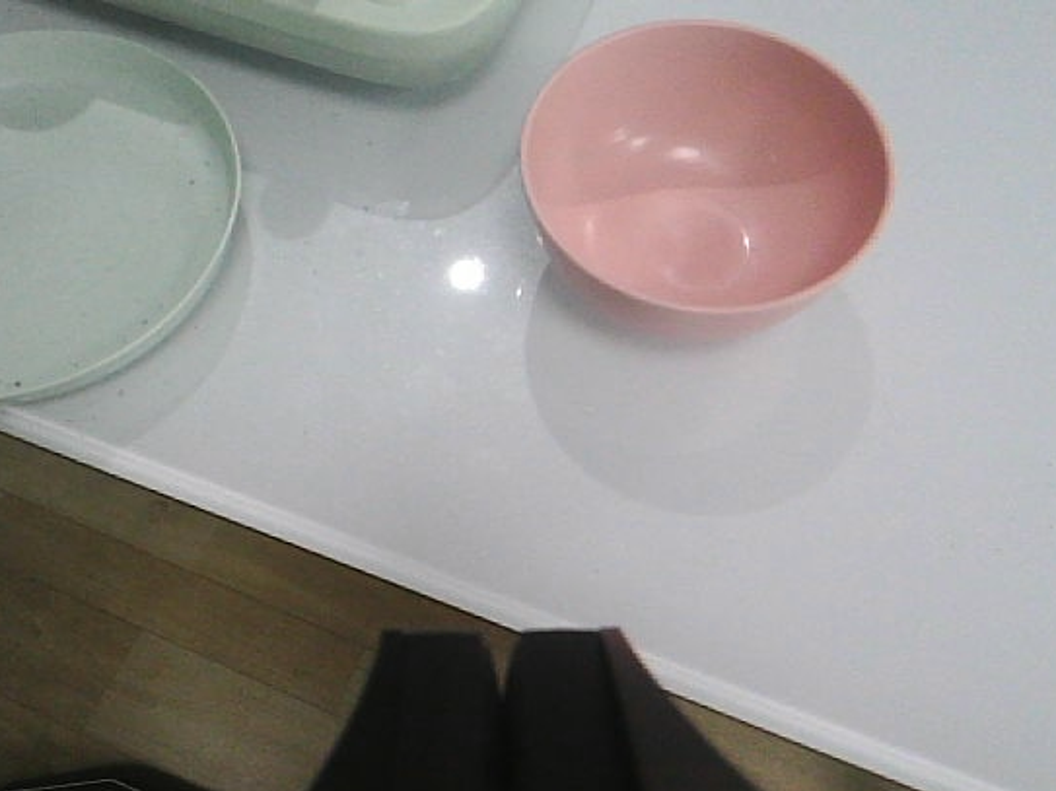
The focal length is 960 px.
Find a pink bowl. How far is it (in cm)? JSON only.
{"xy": [708, 170], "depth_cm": 40.1}
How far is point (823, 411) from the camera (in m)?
0.37
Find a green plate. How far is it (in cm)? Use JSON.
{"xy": [55, 170], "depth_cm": 41.6}
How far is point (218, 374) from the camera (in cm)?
38.0
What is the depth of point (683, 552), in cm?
35.0
